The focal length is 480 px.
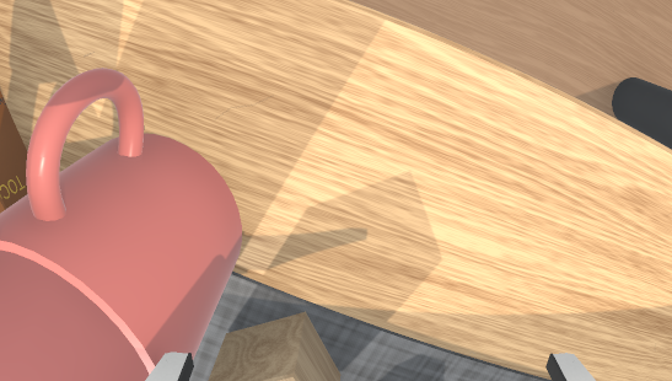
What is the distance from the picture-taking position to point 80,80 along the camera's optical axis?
0.123 meters

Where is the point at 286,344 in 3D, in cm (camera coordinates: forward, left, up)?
(20.6, 2.2, -6.9)

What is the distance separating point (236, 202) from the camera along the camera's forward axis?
0.209 metres

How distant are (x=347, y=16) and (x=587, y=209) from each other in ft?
0.453

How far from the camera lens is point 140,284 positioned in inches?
4.85

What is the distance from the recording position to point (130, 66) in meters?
0.187

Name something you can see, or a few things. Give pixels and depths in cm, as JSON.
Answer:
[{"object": "mug", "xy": [108, 243], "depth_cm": 12.3}]

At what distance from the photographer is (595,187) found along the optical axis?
7.77 inches

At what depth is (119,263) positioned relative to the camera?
0.397ft

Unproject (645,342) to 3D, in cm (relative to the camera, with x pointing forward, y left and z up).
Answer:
(23.2, -18.1, -9.0)

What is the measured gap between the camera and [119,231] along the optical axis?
5.11 inches

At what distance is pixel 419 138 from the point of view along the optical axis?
0.193 meters
